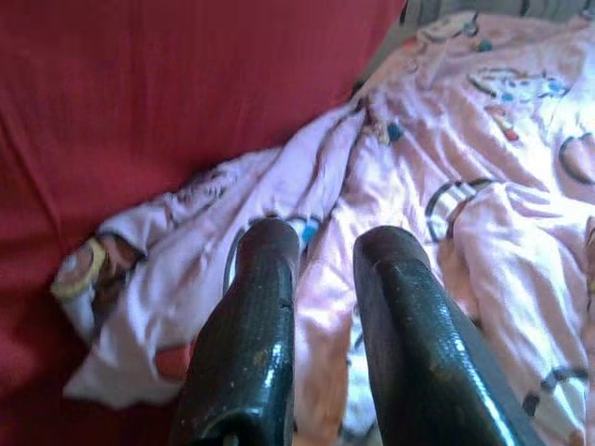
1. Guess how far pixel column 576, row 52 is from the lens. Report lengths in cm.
87.6
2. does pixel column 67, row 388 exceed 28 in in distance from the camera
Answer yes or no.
no
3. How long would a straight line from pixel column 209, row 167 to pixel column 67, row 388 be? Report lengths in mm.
300
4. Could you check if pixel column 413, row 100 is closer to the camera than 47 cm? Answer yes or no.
no
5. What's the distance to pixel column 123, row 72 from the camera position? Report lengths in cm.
29.7
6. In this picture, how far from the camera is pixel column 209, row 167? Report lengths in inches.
20.1
